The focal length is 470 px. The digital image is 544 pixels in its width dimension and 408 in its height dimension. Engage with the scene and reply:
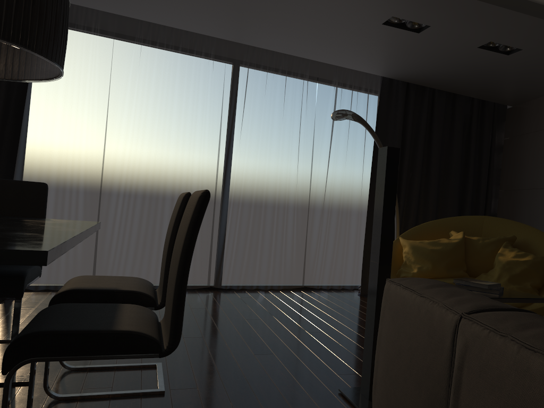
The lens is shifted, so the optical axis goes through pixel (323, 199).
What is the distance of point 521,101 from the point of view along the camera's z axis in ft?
19.3

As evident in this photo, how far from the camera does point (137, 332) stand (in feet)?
4.99

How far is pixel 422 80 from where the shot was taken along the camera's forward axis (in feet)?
17.4

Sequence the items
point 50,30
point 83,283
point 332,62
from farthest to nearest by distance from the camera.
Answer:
point 332,62, point 83,283, point 50,30

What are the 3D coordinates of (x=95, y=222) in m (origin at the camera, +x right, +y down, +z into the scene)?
(-1.26, 0.13, 2.58)

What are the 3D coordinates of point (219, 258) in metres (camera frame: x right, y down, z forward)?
(-1.10, 0.63, 4.96)

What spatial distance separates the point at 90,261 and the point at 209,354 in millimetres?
2219

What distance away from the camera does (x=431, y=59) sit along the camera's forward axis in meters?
4.59

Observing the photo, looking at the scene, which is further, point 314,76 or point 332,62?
point 314,76

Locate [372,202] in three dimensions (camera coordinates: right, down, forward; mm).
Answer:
(563, 38, 5401)

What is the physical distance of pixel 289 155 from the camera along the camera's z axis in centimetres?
533

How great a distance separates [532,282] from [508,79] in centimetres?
247

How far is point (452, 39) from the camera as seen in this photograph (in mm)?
4046

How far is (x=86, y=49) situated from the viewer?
436 cm

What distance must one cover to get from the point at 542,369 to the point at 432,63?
4.16 m

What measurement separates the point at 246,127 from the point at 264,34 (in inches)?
44.0

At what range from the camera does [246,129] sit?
5.08m

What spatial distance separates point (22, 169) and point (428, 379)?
13.7 ft

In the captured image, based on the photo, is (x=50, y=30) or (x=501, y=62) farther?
(x=501, y=62)

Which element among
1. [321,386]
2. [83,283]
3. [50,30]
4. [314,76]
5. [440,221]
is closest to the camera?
[50,30]

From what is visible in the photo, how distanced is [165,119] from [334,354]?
296cm

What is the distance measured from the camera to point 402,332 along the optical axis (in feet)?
5.57

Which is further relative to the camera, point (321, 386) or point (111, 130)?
point (111, 130)
